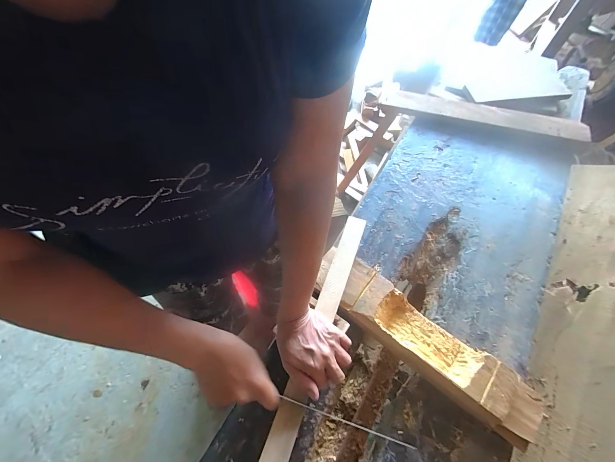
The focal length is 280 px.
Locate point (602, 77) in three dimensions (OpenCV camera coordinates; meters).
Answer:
(1.489, -0.773, 1.418)

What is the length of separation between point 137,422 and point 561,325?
4.659 ft

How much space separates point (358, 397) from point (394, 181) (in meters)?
0.791

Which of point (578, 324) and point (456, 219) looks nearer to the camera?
point (456, 219)

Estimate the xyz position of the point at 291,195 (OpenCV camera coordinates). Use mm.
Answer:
(-18, -40, 318)

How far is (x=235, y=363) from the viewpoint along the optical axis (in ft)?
1.155

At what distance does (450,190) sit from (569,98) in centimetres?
59.3

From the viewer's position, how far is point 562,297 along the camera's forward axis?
828 mm

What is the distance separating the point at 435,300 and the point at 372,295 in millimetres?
160

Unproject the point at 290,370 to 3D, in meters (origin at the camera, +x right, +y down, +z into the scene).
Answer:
(-0.025, 0.200, 0.404)

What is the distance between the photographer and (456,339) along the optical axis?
484mm

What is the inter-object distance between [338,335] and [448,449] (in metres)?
0.240

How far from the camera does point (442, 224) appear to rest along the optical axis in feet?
2.078

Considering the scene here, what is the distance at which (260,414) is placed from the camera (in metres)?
0.450

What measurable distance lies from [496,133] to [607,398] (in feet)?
2.212

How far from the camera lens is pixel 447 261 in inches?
23.74

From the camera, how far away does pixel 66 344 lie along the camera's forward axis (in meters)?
1.154

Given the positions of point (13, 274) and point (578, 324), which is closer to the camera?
point (13, 274)

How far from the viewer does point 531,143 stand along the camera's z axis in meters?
0.749

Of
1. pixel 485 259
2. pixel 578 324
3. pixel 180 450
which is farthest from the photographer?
pixel 180 450

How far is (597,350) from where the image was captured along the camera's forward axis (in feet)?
2.371

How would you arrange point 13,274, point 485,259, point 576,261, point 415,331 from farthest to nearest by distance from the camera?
point 576,261
point 485,259
point 415,331
point 13,274

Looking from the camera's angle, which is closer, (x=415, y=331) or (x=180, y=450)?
(x=415, y=331)
